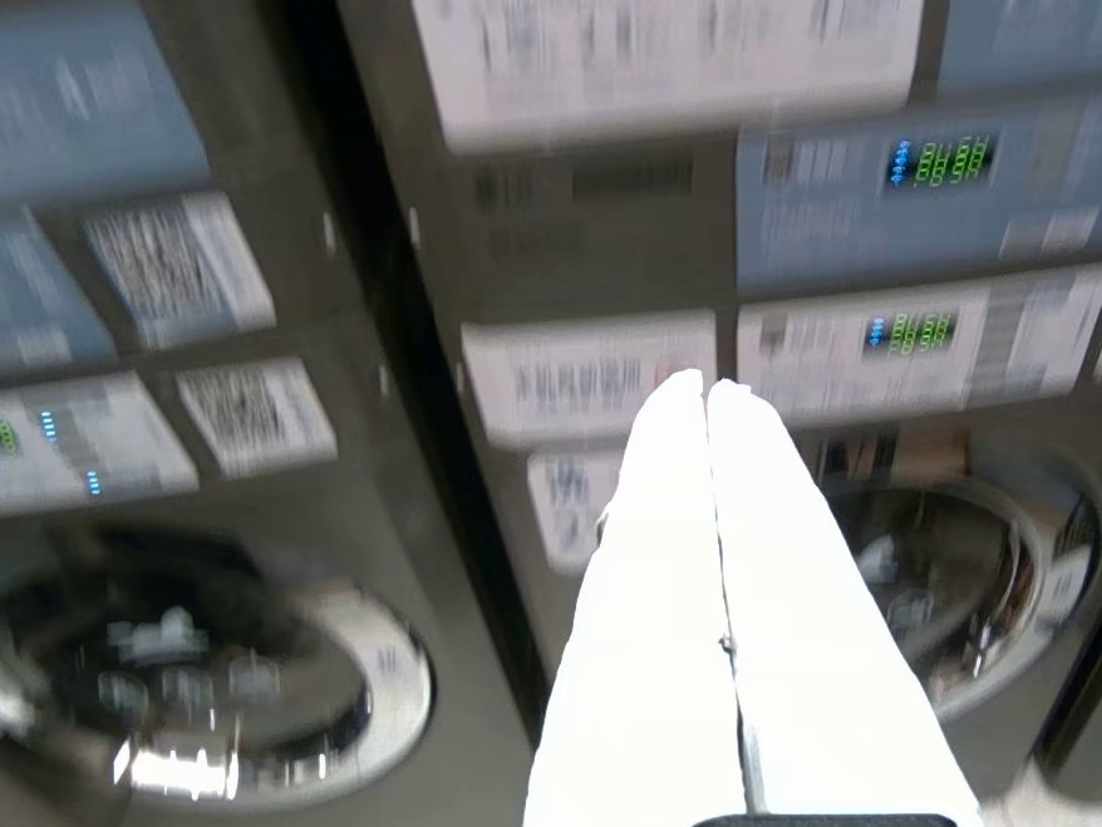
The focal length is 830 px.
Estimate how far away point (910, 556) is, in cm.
84.0
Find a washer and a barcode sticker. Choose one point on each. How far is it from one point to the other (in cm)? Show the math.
Washer: pixel (152, 585), depth: about 79.8 cm
Barcode sticker: pixel (252, 403), depth: about 64.2 cm
Offset in the image plane: about 23.7 cm
Depth offset = 79.8 - 64.2 = 15.6 cm
Straight-line distance = sqrt(offset in the image plane^2 + depth offset^2) = sqrt(23.7^2 + 15.6^2) = 28.4 cm
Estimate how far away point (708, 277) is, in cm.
57.8
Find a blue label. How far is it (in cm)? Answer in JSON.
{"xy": [1038, 39], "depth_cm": 48.3}
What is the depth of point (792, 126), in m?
0.507
